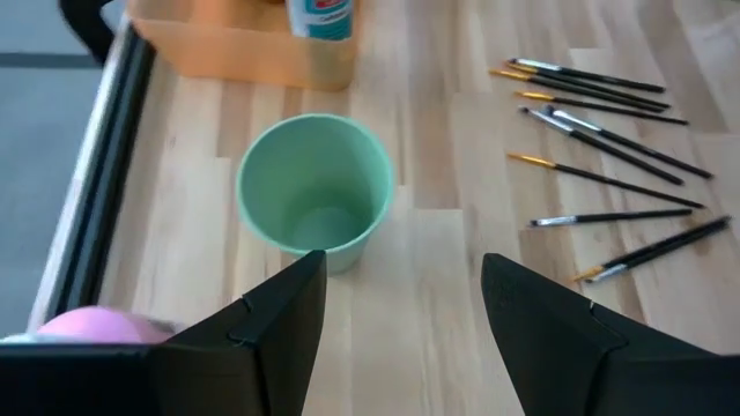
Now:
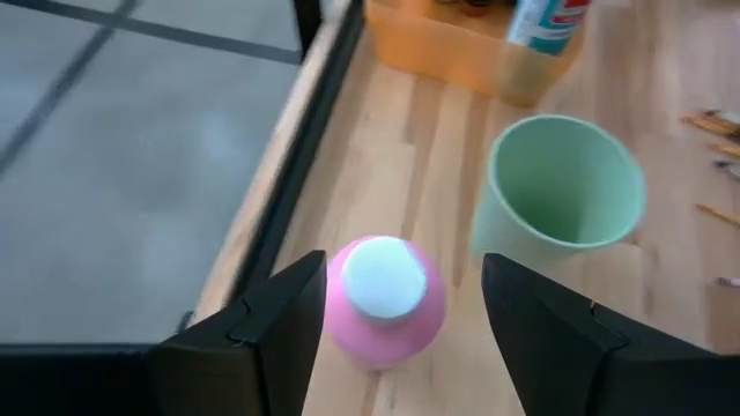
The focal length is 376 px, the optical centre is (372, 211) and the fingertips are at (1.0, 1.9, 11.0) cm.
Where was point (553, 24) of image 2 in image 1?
[320, 10]
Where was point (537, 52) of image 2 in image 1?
[319, 39]
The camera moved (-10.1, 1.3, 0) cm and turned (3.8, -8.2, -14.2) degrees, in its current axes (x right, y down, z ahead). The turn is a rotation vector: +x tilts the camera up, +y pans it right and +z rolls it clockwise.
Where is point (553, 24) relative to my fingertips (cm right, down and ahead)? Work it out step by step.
Same point in image 1: (320, 10)
Lens distortion: small
Without the rotation = (320, 10) rotated by (-3.8, 8.2, 14.2) degrees = (420, 41)
Shift in x = 420 - 553 = -133 px
Pixels from centre = 420 - 372 = 48 px
Depth = (focal length * move right - pixels from centre * move ahead) / shift = (376 * (-10.1) - 48 * 0) / (-133) = (-3797.6 - 0) / (-133) = -3797.6 / (-133) = 28.6 cm
Right of the camera ~ 13.9 cm
Down from the camera ~ -14.4 cm
Offset = (right, down, depth) - fingertips = (13.9, -14.4, 28.6) - (1.0, 1.9, 11.0) = (12.9, -16.3, 17.6) cm
Would the fingertips close on that exact spot? no
